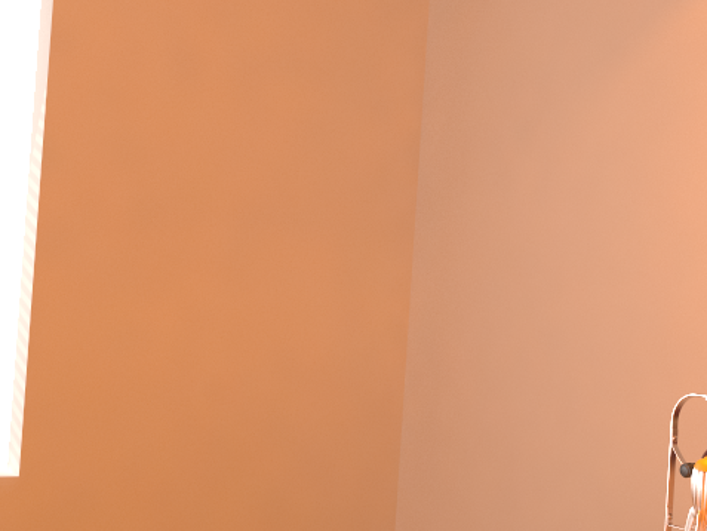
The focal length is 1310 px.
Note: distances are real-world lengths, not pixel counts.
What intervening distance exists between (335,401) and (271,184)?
65 cm

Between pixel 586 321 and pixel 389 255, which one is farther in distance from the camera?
pixel 389 255

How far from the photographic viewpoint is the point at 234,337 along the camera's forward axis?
11.8 ft

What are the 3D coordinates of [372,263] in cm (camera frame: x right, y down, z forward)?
(6, -1, 381)

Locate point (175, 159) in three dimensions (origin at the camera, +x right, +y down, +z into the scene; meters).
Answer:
(-0.47, -0.28, 3.48)

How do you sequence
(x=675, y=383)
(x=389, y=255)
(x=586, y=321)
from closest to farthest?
(x=675, y=383) < (x=586, y=321) < (x=389, y=255)

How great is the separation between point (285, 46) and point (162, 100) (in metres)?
0.41

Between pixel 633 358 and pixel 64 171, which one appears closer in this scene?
pixel 633 358

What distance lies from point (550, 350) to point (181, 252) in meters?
1.00

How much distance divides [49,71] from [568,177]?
1.33m

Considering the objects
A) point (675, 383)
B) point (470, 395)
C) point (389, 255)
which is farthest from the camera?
point (389, 255)

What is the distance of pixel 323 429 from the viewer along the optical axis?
3.74 metres

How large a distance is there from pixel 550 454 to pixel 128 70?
1.46 m

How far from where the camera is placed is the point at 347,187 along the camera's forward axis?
376 cm

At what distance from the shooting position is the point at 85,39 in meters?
3.34

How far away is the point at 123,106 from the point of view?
3.40 m

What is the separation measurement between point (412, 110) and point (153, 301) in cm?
99

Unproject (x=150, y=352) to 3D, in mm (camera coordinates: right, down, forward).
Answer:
(-534, 228, 3452)

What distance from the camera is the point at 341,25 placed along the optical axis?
12.3 feet

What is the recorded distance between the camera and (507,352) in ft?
11.4

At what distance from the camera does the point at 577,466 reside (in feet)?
10.6

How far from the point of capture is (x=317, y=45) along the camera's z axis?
3705 millimetres

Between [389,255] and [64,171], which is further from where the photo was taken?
[389,255]
